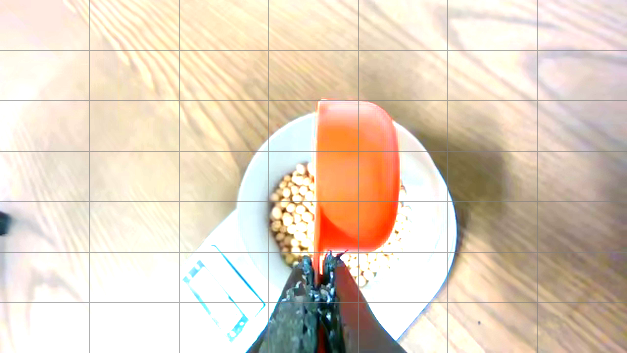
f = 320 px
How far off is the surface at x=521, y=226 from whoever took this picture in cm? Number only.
23.1
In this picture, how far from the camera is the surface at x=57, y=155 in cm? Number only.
36.3
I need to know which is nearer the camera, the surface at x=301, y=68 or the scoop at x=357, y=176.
scoop at x=357, y=176
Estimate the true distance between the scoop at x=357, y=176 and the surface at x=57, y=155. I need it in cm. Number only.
40.2
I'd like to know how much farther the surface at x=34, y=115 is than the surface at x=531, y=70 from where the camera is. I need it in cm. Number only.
12.6
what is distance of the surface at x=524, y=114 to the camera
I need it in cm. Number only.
25.8
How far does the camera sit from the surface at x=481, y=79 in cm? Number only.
27.6
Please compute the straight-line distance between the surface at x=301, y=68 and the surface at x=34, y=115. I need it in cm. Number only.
34.5
